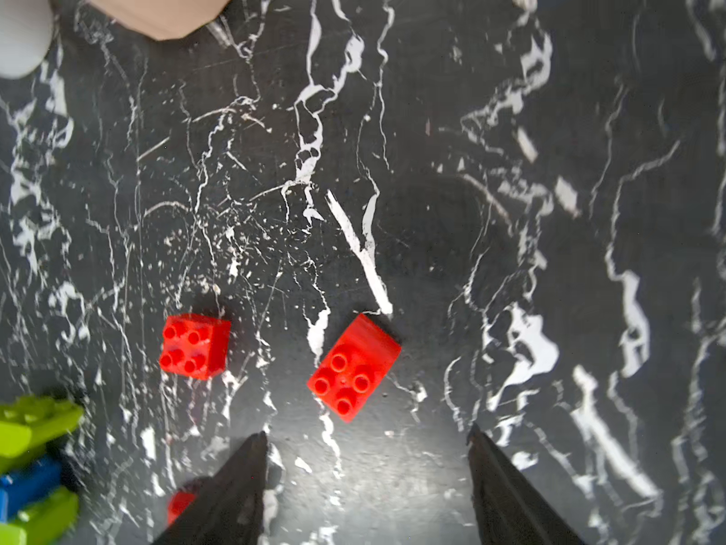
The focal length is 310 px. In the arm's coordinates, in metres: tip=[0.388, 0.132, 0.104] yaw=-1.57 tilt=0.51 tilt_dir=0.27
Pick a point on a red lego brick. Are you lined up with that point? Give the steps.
Red lego brick: at (359, 360)
Where the gripper would land: (393, 370)
Gap right in the image ≈ -0.017 m
Gap up in the image ≈ 0.010 m
Image right, in the arm's axes = (cos(yaw), sin(yaw)) = (cos(-1.57), sin(-1.57)) = (0.001, -1.000)
Image up, in the arm's axes = (-sin(yaw), cos(yaw)) = (1.000, 0.001)
Move = gap right * image right + gap up * image up = -0.017 * (0.001, -1.000) + 0.010 * (1.000, 0.001) = (0.010, 0.017) m
New position = tip + move = (0.388, 0.132) + (0.010, 0.017) = (0.398, 0.149) m
Length of the move = sqrt(0.010^2 + 0.017^2) = 0.01972 m
Lined up (within 0.02 m)? 0.01972 < 0.02, so yes
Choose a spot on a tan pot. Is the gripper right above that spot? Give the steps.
Tan pot: at (165, 19)
Where the gripper would land: (393, 370)
Gap right in the image ≈ -0.139 m
Gap up in the image ≈ 0.199 m
Image right, in the arm's axes = (cos(yaw), sin(yaw)) = (cos(-1.57), sin(-1.57)) = (0.001, -1.000)
Image up, in the arm's axes = (-sin(yaw), cos(yaw)) = (1.000, 0.001)
Move = gap right * image right + gap up * image up = -0.139 * (0.001, -1.000) + 0.199 * (1.000, 0.001) = (0.199, 0.139) m
New position = tip + move = (0.388, 0.132) + (0.199, 0.139) = (0.587, 0.271) m
Length of the move = sqrt(0.199^2 + 0.139^2) = 0.243 m
Lined up (within 0.02 m)? 0.243 >= 0.02, so no
